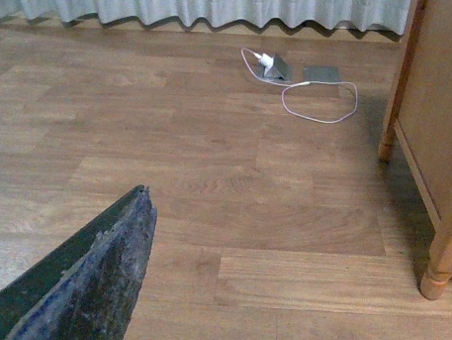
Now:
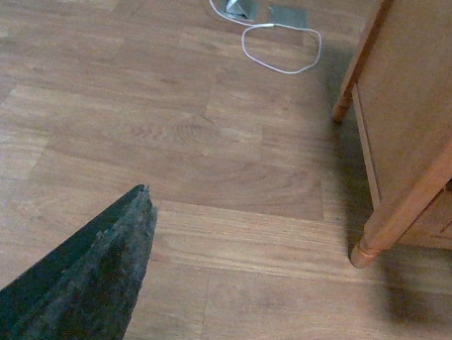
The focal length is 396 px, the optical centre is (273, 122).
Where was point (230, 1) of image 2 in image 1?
[267, 67]
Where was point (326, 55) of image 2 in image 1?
[364, 102]
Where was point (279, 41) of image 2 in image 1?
[316, 96]
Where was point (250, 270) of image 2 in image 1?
[318, 308]
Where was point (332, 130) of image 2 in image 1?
[381, 169]
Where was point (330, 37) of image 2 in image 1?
[365, 87]
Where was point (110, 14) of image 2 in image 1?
[161, 91]
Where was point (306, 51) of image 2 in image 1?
[343, 101]
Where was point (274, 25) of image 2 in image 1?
[310, 82]
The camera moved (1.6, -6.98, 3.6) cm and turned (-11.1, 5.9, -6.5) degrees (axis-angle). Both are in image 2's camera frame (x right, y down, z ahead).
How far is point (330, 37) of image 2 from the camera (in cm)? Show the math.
In image 1: (365, 87)
Lens distortion: small
Without the rotation = (365, 87) rotated by (11.1, -5.9, 6.5) degrees = (333, 18)
Shift in y = 18 - 37 = -19 px
Pixels from centre = 18 - 122 = -104 px
Depth = (focal length * move down - pixels from centre * move ahead) / shift = (396 * (-6.98) - (-104) * 3.6) / (-19) = (-2764.08 - (-374.4)) / (-19) = -2389.68 / (-19) = 125.8 cm
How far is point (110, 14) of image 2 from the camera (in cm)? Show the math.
In image 1: (161, 91)
Lens distortion: small
Without the rotation = (161, 91) rotated by (11.1, -5.9, 6.5) degrees = (119, -7)
Shift in y = -7 - 14 = -21 px
Pixels from centre = -7 - 122 = -129 px
Depth = (focal length * move down - pixels from centre * move ahead) / shift = (396 * (-6.98) - (-129) * 3.6) / (-21) = (-2764.08 - (-464.4)) / (-21) = -2299.68 / (-21) = 109.5 cm
